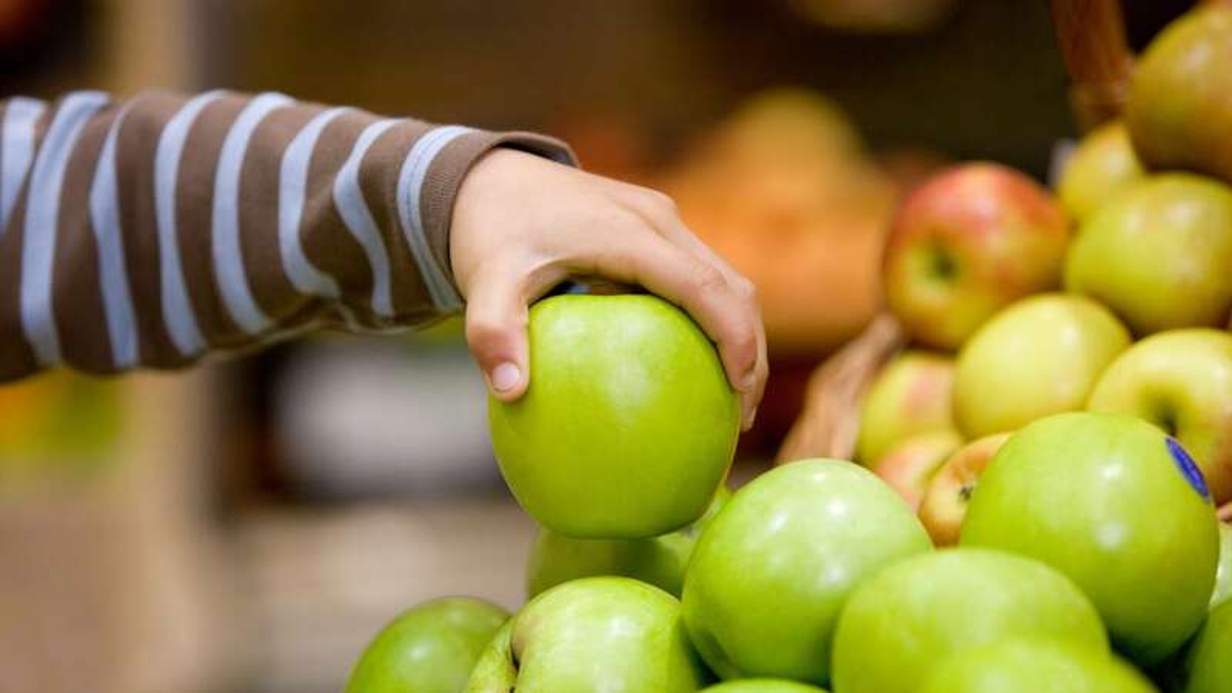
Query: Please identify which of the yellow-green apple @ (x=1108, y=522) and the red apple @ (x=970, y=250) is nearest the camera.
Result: the yellow-green apple
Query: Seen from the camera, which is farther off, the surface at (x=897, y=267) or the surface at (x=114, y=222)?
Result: the surface at (x=897, y=267)
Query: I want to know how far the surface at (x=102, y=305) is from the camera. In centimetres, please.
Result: 79.0 centimeters
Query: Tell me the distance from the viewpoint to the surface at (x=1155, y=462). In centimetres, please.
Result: 54.8 centimeters
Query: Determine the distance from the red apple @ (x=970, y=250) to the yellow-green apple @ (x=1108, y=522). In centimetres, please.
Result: 37.1 centimeters
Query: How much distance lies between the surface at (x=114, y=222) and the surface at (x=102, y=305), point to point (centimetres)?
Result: 3.3 centimeters
